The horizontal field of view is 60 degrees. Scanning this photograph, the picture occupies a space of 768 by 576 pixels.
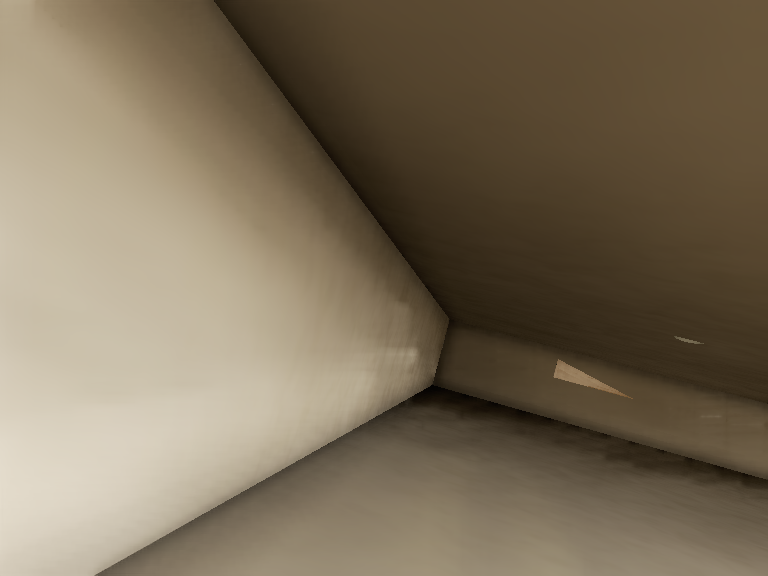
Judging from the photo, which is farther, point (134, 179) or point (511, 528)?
point (511, 528)

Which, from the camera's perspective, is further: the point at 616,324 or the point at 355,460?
the point at 616,324

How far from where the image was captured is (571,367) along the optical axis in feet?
5.462

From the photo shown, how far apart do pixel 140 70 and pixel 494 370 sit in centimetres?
158.8

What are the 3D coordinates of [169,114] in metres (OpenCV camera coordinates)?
(-0.059, -0.048, 0.182)

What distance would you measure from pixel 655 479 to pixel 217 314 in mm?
842

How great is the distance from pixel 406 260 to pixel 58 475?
53.1cm

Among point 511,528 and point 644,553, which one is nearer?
point 511,528

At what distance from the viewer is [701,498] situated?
84.3 centimetres

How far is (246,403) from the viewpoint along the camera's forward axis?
0.307 meters

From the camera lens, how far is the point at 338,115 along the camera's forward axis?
264 millimetres

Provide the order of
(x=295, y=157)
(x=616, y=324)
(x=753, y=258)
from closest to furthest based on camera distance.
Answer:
1. (x=295, y=157)
2. (x=753, y=258)
3. (x=616, y=324)

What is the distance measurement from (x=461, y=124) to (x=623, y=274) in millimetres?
245

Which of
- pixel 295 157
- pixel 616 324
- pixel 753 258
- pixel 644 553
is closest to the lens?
pixel 295 157

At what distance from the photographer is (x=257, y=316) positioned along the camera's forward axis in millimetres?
292

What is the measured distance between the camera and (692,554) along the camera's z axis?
484 mm

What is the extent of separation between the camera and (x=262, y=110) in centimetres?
24.1

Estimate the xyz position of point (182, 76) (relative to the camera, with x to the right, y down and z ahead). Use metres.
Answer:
(-0.056, -0.059, 0.183)

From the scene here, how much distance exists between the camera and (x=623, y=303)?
0.570m

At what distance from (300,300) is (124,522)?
6.14 inches

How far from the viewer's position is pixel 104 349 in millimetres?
180

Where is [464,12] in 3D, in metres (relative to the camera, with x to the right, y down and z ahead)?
(0.019, -0.066, 0.158)

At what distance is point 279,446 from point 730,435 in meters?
1.532
